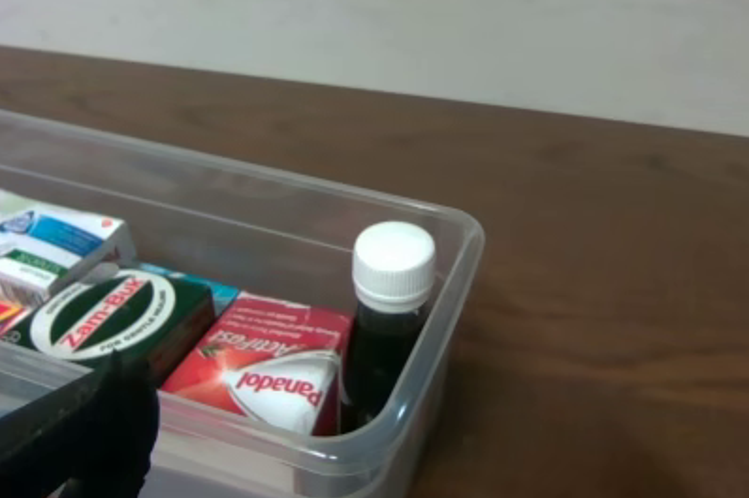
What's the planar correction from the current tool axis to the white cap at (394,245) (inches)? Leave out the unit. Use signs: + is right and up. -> -0.9, -1.5
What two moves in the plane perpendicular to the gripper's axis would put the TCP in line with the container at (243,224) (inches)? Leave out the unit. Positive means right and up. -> -4.3, -3.0
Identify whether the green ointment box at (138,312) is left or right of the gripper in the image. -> left
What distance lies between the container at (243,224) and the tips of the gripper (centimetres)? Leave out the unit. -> 24.1
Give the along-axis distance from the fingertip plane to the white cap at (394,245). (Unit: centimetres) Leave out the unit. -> 11.6
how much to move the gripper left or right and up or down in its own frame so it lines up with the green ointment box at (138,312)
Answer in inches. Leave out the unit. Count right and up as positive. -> -5.4, -3.4
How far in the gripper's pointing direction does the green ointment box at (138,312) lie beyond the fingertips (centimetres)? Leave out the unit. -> 14.1
